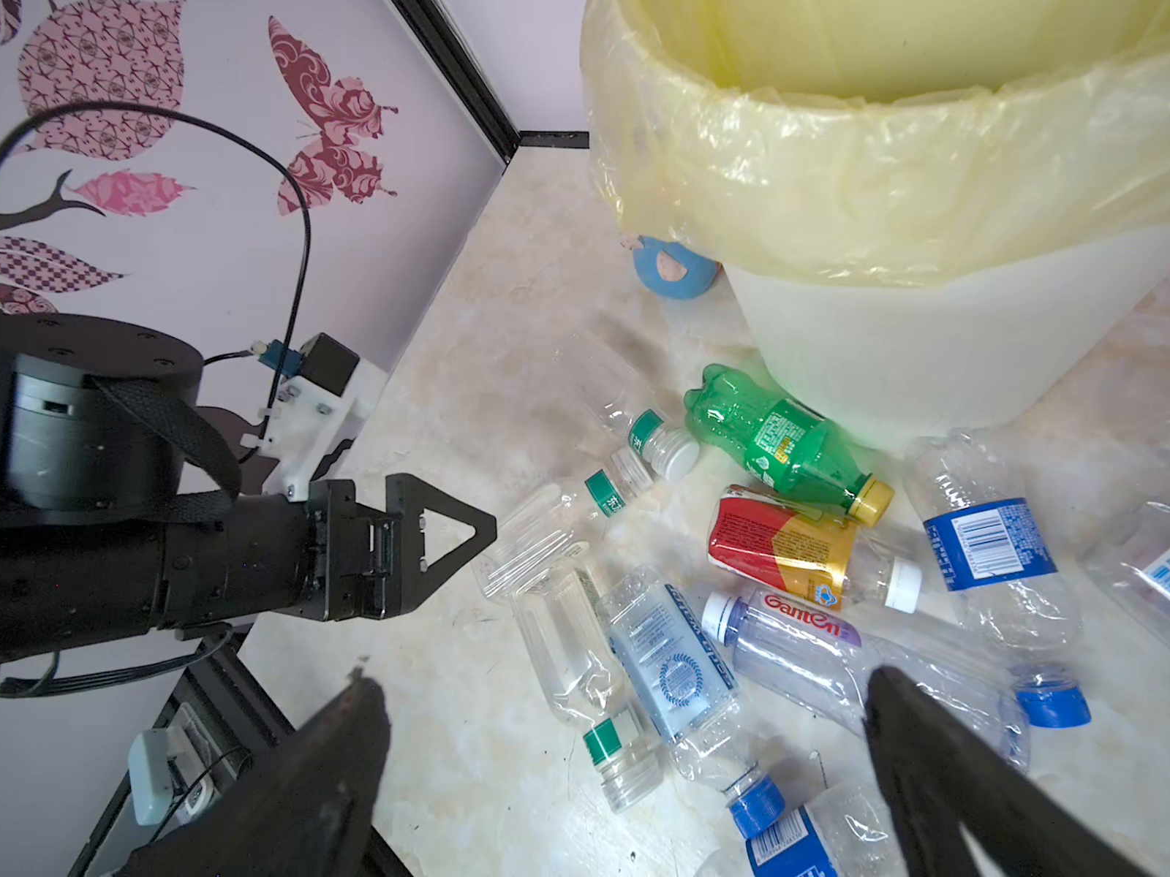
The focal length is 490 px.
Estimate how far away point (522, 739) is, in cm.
40.5
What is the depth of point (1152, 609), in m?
0.264
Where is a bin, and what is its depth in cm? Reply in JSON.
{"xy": [945, 175], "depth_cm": 12.8}
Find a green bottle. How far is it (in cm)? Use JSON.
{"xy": [784, 443], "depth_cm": 34.6}
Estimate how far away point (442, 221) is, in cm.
70.9
